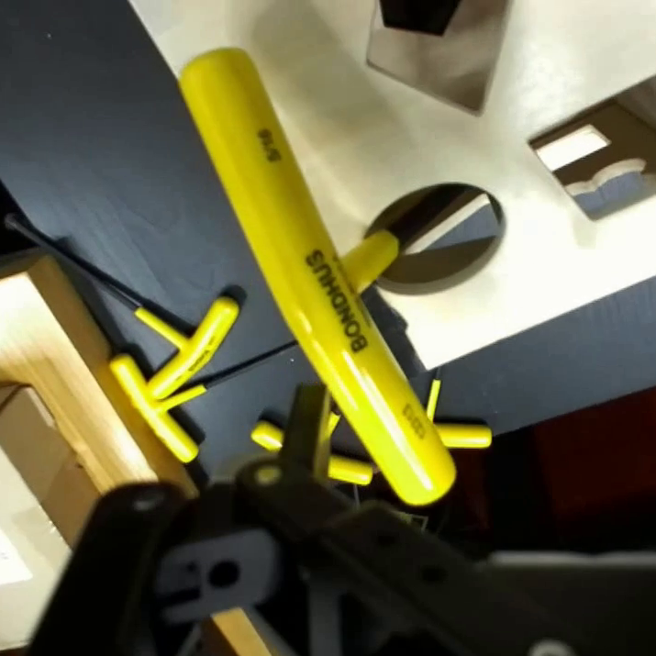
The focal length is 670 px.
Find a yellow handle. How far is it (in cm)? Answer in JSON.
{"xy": [227, 99], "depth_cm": 15.8}
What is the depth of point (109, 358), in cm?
38.3
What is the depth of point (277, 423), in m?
0.41
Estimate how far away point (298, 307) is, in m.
0.17
